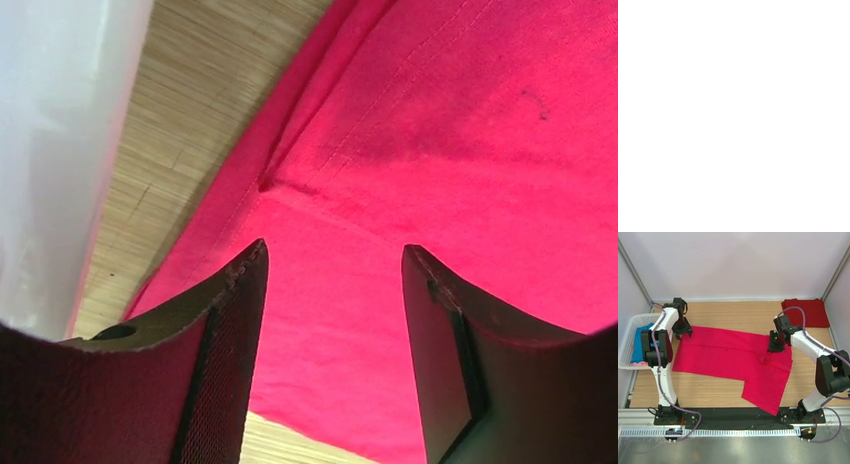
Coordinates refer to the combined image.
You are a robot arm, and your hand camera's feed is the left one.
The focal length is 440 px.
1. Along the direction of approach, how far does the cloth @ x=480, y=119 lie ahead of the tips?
0.041 m
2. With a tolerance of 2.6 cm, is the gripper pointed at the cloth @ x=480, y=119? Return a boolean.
false
